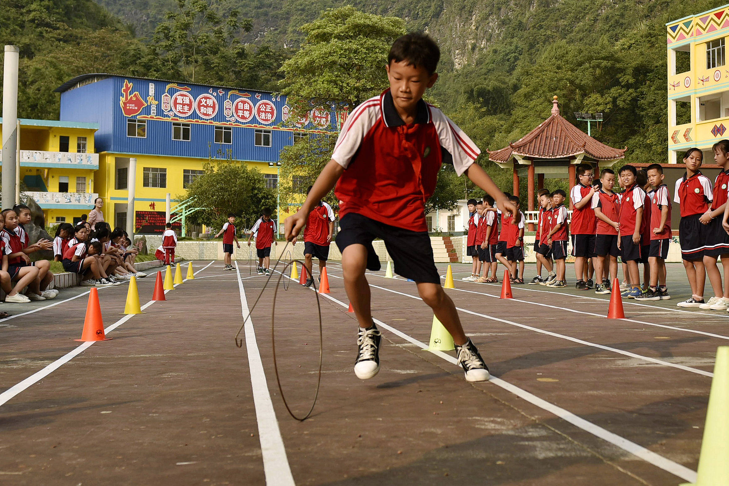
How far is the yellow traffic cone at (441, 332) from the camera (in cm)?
661.7
